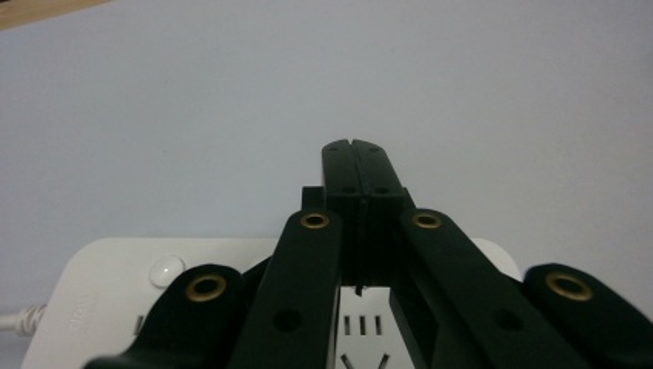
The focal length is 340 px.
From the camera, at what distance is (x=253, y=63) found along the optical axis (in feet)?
0.93

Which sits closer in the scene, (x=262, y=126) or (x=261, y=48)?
(x=262, y=126)

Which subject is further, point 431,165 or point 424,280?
point 431,165

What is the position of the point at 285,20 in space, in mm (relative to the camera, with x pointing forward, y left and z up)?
(320, 40, 158)

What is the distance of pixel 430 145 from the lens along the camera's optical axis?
23.4 cm

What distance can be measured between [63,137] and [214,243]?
0.523ft

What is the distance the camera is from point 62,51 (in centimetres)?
28.0

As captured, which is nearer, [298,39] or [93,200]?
[93,200]

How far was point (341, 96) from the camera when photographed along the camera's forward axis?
0.859 feet

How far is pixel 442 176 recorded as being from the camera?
0.721ft

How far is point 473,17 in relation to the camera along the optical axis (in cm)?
32.7

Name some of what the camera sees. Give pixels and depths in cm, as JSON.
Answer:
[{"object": "power strip", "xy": [99, 286], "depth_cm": 14.2}]

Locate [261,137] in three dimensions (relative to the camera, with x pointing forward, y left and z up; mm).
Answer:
(234, 46, 33)

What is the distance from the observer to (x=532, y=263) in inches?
7.40

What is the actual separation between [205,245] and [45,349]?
0.07 metres

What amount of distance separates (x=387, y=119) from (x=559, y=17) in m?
0.24

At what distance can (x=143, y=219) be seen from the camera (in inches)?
7.71

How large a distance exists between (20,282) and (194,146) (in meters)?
0.12
